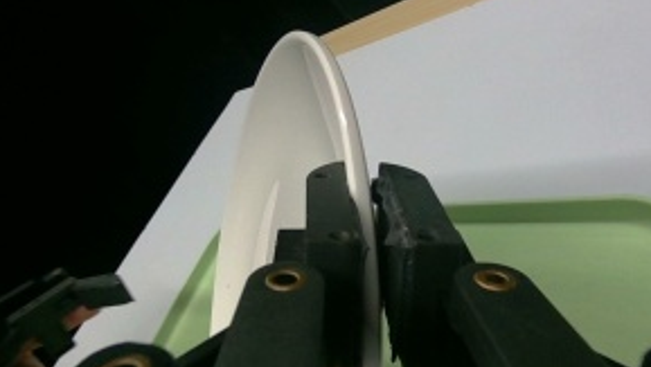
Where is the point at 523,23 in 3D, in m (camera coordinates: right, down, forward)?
(0.149, -0.121, 0.367)

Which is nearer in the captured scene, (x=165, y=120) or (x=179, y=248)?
(x=179, y=248)

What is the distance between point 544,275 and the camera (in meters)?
0.232

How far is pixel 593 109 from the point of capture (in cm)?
27.7

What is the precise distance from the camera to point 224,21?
5.253ft

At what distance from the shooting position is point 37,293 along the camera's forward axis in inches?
13.02

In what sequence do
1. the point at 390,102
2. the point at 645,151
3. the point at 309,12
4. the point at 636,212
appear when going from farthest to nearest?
the point at 309,12
the point at 390,102
the point at 645,151
the point at 636,212

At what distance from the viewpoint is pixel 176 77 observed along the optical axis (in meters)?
1.377

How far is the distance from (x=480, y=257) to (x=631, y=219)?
2.86 inches

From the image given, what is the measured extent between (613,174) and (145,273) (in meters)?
0.469

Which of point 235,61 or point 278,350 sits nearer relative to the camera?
point 278,350

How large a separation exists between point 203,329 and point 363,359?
345 millimetres

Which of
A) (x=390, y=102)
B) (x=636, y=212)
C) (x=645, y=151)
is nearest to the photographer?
(x=636, y=212)

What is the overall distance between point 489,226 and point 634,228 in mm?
70

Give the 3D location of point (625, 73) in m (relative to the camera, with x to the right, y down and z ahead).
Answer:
(0.171, -0.063, 0.278)

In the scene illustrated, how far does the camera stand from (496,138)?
314 millimetres

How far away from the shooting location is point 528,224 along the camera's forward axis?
0.255m

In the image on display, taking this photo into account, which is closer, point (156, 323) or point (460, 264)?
point (460, 264)

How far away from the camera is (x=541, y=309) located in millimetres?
64

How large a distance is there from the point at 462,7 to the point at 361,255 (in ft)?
1.504

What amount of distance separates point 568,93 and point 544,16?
0.090m

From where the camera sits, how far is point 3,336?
0.995ft

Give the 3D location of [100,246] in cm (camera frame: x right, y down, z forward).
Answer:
(-52.1, 14.6, 112.7)
